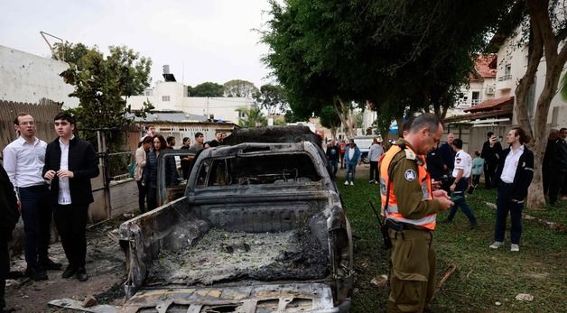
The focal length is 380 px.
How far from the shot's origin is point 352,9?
925cm

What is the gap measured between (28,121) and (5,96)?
9.34 metres

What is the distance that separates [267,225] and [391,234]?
5.95ft

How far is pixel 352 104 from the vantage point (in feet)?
98.8

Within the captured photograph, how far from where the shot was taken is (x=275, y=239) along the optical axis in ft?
13.7

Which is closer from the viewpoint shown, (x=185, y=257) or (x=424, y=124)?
(x=424, y=124)

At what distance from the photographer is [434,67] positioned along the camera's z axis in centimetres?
980

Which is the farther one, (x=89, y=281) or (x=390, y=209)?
(x=89, y=281)

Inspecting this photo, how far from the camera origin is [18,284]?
4.54m

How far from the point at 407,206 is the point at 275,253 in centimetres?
151

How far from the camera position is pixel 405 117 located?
16.6 meters

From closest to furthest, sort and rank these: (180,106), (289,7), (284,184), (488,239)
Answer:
(284,184)
(488,239)
(289,7)
(180,106)

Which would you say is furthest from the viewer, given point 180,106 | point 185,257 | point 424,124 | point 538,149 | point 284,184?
point 180,106

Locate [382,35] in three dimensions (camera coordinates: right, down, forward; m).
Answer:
(2.19, -2.68, 8.48)

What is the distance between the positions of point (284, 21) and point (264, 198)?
13.1 m

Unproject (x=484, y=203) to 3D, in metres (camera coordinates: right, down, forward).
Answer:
(4.78, 1.12, 9.12)

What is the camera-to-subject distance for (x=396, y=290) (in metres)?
2.91

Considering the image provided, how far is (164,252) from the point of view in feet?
12.0

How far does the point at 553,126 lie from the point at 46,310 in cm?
1412

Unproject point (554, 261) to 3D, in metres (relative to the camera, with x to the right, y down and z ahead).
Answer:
(3.64, 1.40, 5.14)

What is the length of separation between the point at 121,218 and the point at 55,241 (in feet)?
5.51

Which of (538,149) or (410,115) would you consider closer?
(538,149)

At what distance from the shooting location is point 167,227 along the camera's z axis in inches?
153
